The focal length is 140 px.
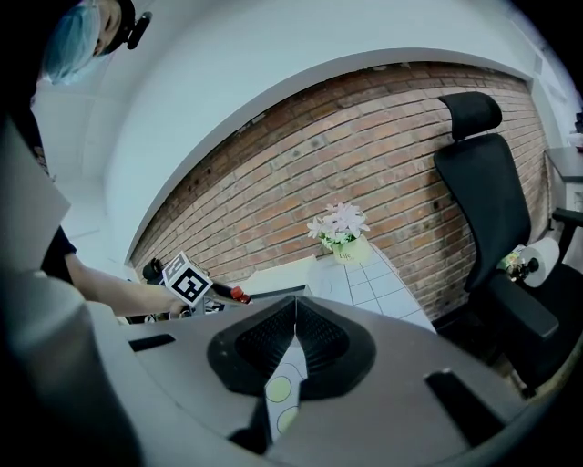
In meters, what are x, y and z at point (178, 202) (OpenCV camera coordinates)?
(-0.777, -0.184, 0.754)

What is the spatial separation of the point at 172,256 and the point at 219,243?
0.630 meters

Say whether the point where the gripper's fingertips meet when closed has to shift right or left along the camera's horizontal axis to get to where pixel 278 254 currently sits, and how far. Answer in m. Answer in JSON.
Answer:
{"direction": "left", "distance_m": 0.068}

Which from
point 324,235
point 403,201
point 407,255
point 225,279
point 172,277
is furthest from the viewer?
point 225,279

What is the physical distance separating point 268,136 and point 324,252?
1.842 ft

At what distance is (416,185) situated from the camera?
1.398 feet

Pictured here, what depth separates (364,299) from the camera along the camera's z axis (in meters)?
0.264

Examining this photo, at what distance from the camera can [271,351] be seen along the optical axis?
0.245 ft

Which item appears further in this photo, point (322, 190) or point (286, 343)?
point (322, 190)

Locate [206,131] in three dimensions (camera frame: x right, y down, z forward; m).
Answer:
(-0.366, -0.411, 0.444)

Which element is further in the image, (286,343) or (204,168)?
(204,168)

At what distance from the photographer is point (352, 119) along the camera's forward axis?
43.2cm

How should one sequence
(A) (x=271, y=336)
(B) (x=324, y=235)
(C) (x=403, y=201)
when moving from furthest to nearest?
1. (C) (x=403, y=201)
2. (B) (x=324, y=235)
3. (A) (x=271, y=336)

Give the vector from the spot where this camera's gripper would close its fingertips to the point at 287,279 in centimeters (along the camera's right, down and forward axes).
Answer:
(-1.2, 8.1, 25.7)

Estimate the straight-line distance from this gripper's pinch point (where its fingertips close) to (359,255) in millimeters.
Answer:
376

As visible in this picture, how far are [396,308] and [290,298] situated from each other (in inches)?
9.26

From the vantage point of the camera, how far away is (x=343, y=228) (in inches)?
14.60

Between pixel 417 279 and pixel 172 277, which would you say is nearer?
pixel 172 277

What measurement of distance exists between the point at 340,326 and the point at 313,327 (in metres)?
0.027

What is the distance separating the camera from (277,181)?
56.5 centimetres

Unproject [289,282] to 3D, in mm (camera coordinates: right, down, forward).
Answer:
(-13, 136, 348)

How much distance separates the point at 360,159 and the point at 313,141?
194 mm

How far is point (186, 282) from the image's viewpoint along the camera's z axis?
207 millimetres

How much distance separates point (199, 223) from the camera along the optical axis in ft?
2.408

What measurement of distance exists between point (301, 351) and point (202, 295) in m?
0.215

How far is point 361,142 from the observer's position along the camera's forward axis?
44.9cm

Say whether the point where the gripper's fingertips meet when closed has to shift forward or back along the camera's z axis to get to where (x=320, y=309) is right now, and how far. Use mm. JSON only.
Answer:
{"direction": "back", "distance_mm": 24}
